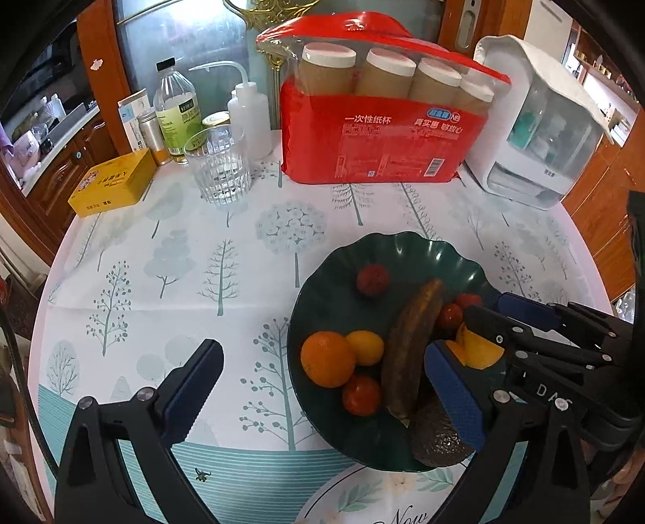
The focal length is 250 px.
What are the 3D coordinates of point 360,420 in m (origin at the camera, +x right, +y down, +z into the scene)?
(0.033, 0.126, 0.183)

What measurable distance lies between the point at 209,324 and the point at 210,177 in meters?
0.182

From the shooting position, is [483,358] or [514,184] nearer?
[483,358]

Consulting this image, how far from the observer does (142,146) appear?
33.2cm

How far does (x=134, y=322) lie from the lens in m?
0.220

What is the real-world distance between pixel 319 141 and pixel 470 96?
0.211 m

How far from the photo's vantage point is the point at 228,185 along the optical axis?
0.297 metres

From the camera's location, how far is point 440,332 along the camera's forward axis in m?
0.221

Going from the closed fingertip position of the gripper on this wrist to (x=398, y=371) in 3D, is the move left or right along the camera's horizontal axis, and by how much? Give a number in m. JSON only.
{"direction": "right", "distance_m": 0.061}

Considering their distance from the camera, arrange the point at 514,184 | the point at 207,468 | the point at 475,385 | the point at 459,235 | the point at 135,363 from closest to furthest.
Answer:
the point at 475,385
the point at 207,468
the point at 135,363
the point at 459,235
the point at 514,184

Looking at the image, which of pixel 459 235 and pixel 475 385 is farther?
pixel 459 235

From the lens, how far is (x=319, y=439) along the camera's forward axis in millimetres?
182

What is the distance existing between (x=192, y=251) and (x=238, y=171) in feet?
0.388

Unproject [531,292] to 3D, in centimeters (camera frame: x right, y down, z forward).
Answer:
(30.6, 2.9, 26.4)

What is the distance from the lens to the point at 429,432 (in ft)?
0.453

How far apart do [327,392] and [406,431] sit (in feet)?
0.269

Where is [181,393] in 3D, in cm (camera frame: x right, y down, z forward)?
(-4.9, 4.3, 7.0)

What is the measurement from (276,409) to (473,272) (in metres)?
0.253

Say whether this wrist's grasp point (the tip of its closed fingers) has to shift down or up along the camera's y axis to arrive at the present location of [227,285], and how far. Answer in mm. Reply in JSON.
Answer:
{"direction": "up", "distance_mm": 21}

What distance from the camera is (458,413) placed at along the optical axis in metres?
0.071

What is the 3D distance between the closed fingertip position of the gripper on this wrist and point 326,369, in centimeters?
5.9

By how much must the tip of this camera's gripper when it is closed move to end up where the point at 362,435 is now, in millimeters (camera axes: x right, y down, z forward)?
(34, 101, 42)

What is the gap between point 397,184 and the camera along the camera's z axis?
0.349m

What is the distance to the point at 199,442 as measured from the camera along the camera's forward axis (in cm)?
17.0

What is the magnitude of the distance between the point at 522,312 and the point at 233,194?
0.347 meters

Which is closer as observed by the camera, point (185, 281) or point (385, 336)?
point (385, 336)

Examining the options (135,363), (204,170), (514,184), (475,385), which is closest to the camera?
(475,385)
